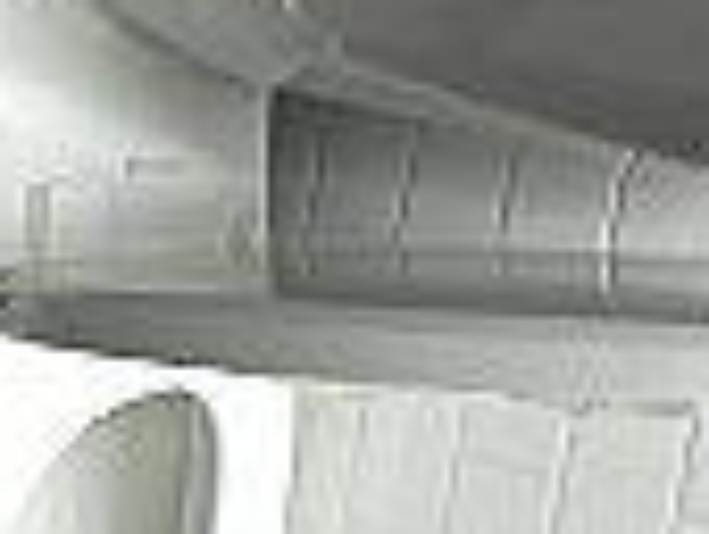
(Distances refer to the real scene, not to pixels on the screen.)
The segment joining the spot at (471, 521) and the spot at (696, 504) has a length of 16.5 cm.
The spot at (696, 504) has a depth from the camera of 52.5 cm.
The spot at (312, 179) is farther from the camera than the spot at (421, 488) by 9.1 cm.
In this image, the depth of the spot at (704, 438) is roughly 53.2 cm.
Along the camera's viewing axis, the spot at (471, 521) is 57.8 cm out.
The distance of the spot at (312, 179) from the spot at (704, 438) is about 39.3 cm.
